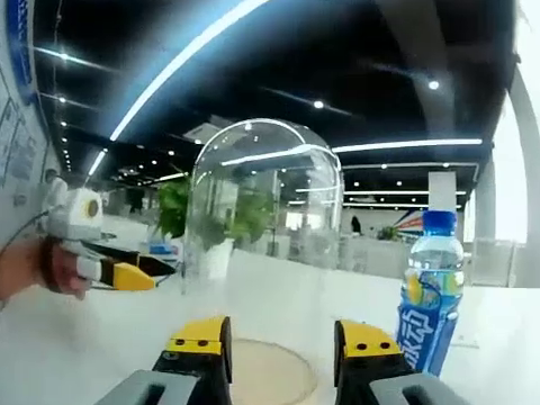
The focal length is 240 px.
(1) Q: distance between the bottle at column 431, row 294 and the spot at pixel column 163, row 341 (feet)? Round it. Reply in plain English.
Solution: About 1 ft apart.
(2) camera to the spot at pixel column 433, row 105 distance pls
Give it in feet. Round it. Reply in plain English.
Solution: 9 ft.
(3) What distance is the spot at pixel column 163, row 341 from the camera at (feet)? Round it. Reply in plain English.
Solution: Around 1 ft.
